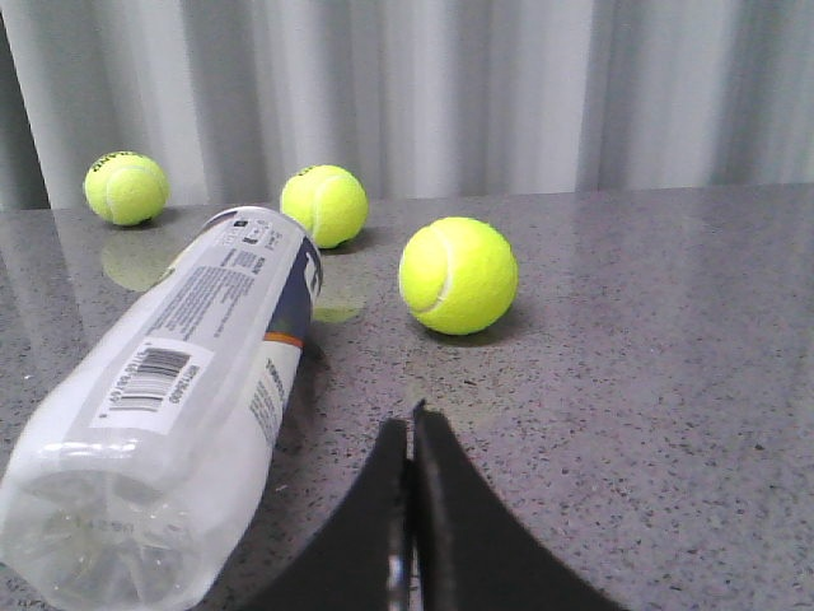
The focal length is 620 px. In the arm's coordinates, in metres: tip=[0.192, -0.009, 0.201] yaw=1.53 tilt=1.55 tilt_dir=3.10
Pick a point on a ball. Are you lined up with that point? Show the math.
Ball: pixel (458, 275)
Where the gripper would land if lowered straight down: below the image
Offset right in the image ~ 0.023 m
Offset up in the image ~ 0.212 m
Image right, in the arm's axes = (cos(yaw), sin(yaw)) = (cos(1.53), sin(1.53)) = (0.041, 0.999)
Image up, in the arm's axes = (-sin(yaw), cos(yaw)) = (-0.999, 0.041)
Move = offset right * image right + offset up * image up = 0.023 * (0.041, 0.999) + 0.212 * (-0.999, 0.041) = (-0.211, 0.032) m
New position = tip + move = (0.192, -0.009) + (-0.211, 0.032) = (-0.019, 0.023) m
Length of the move = sqrt((-0.211)**2 + 0.032**2) = 0.213 m
Lined up (within 0.02 m)? 0.213 >= 0.02, so no
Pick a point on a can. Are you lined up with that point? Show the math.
Can: pixel (179, 396)
Where the gripper would land if lowered straight down: below the image
Offset right in the image ~ -0.071 m
Offset up in the image ~ 0.065 m
Image right, in the arm's axes = (cos(yaw), sin(yaw)) = (cos(1.53), sin(1.53)) = (0.041, 0.999)
Image up, in the arm's axes = (-sin(yaw), cos(yaw)) = (-0.999, 0.041)
Move = offset right * image right + offset up * image up = -0.071 * (0.041, 0.999) + 0.065 * (-0.999, 0.041) = (-0.068, -0.068) m
New position = tip + move = (0.192, -0.009) + (-0.068, -0.068) = (0.124, -0.077) m
Length of the move = sqrt((-0.068)**2 + (-0.068)**2) = 0.096 m
Lined up (within 0.02 m)? 0.096 >= 0.02, so no
